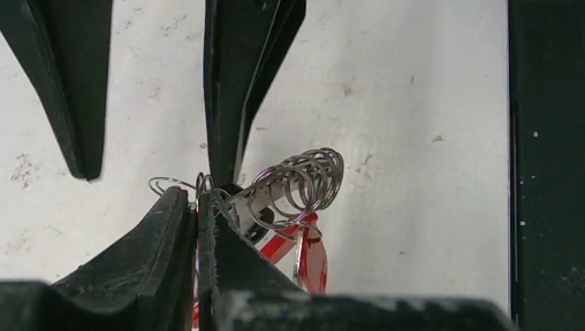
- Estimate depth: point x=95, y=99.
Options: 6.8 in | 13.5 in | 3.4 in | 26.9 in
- 6.8 in
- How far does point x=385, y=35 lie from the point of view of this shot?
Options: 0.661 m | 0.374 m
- 0.374 m
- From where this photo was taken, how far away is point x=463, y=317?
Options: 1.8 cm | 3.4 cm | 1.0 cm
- 3.4 cm
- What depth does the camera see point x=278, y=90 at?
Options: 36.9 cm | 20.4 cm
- 36.9 cm
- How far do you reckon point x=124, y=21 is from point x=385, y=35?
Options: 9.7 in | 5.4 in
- 9.7 in
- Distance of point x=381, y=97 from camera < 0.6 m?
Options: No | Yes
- Yes
